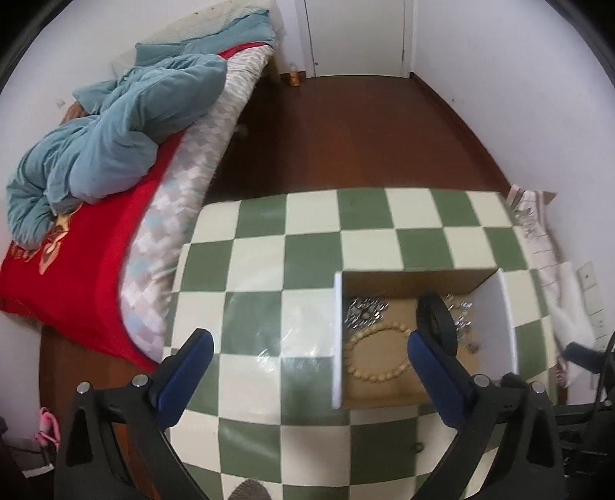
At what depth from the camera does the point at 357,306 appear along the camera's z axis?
259 millimetres

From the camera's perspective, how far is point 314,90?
1.472 metres

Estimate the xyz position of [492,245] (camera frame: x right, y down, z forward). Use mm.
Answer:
(276, -24, 279)

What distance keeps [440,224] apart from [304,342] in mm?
250

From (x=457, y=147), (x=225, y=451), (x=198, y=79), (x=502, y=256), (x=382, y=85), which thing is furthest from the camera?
(x=382, y=85)

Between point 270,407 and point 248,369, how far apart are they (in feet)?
0.165

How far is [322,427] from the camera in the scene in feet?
0.678

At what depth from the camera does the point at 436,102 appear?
1275 millimetres

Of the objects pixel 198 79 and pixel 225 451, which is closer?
pixel 225 451

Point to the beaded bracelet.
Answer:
(377, 354)

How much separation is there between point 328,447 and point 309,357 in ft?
0.354

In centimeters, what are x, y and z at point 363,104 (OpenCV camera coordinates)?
(36.1, -104.8, 129.8)

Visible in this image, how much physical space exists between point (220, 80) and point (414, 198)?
51.6 centimetres

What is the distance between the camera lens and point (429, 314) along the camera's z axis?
0.210m

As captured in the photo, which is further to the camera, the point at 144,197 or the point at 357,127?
the point at 357,127

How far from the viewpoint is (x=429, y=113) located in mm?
1223

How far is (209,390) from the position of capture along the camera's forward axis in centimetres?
23.4

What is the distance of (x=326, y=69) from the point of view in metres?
1.559
